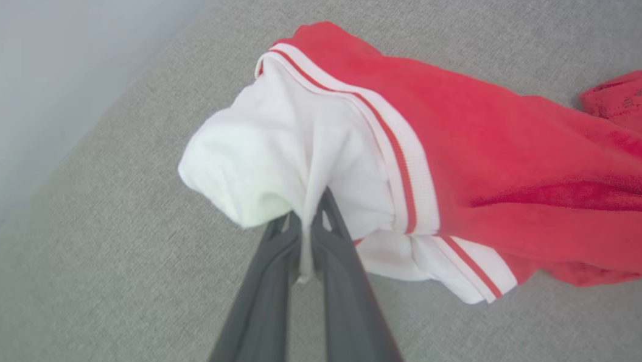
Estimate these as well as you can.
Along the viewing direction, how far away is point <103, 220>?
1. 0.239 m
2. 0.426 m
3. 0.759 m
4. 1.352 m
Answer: 1. 0.239 m
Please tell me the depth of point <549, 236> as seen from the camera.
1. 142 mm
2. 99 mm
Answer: 1. 142 mm
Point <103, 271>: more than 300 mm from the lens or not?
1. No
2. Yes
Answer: 1. No
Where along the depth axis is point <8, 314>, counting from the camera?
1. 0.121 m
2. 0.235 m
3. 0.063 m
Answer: 2. 0.235 m
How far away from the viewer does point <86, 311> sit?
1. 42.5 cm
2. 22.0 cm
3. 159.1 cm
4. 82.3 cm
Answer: 2. 22.0 cm
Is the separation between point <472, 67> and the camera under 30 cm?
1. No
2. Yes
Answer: 2. Yes
